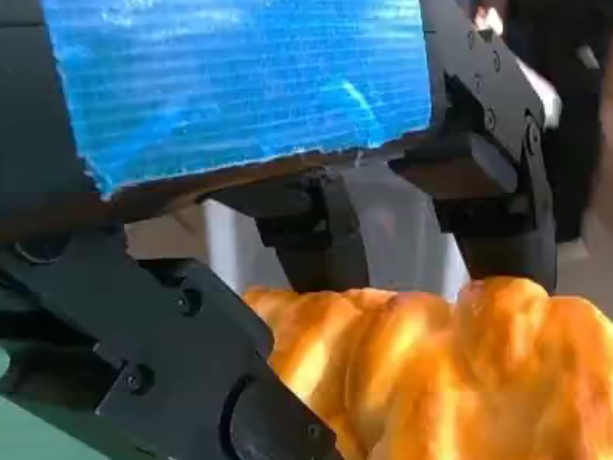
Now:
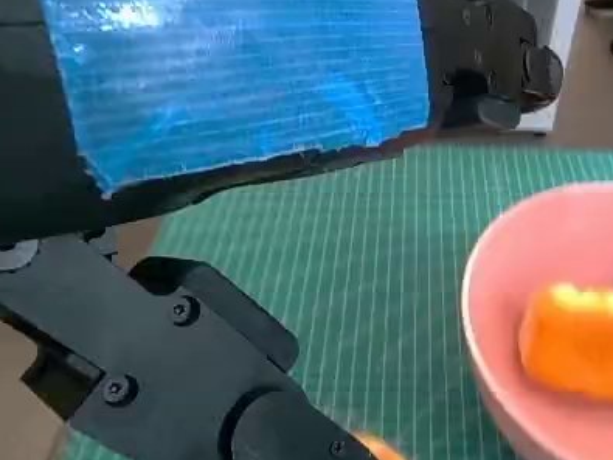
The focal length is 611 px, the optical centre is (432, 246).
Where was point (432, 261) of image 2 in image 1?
out of view
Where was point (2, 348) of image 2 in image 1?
out of view
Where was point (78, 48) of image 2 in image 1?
on the gripper
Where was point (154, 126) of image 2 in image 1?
on the gripper
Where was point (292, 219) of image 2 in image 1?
[22, 459]
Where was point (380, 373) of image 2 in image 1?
out of view
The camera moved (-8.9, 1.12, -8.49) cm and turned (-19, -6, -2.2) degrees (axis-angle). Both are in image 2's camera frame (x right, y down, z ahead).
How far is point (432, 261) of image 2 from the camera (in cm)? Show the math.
In image 1: out of view, so can't triangulate
Depth by eye ≈ 44.5 cm
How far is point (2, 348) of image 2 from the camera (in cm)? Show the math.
In image 1: out of view, so can't triangulate
Depth by eye ≈ 122.3 cm
